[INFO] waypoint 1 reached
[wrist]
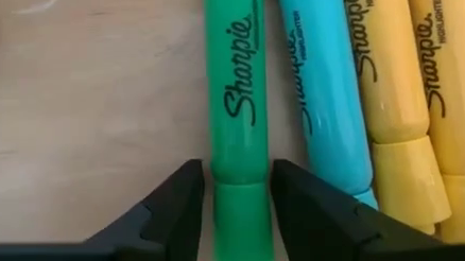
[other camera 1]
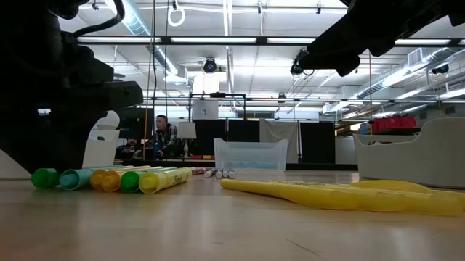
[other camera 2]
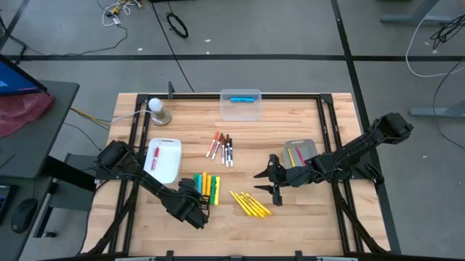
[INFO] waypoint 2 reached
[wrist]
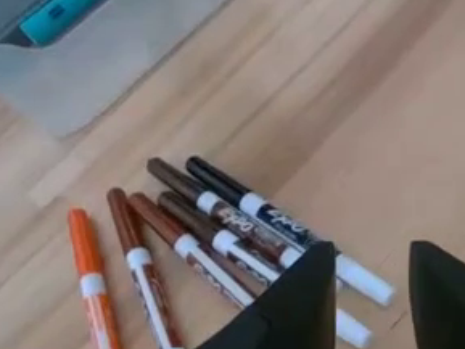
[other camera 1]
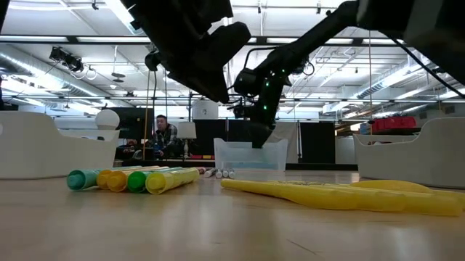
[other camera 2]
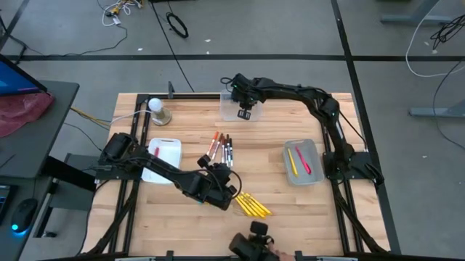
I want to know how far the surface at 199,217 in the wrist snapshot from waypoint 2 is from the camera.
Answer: 273 mm
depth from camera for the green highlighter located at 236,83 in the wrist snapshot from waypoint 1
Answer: 93 mm
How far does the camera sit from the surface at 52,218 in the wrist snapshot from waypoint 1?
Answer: 106 mm
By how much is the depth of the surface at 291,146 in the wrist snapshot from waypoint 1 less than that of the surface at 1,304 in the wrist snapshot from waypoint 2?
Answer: 195 mm
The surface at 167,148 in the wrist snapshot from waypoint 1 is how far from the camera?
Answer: 107 mm
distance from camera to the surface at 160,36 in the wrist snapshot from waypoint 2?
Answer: 364 mm
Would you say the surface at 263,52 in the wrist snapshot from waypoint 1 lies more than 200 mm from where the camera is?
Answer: no
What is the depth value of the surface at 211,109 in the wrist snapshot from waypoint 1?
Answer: 96 mm
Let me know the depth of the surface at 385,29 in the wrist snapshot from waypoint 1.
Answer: 99 mm
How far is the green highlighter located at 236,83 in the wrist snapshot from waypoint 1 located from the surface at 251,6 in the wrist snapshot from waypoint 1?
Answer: 22 mm
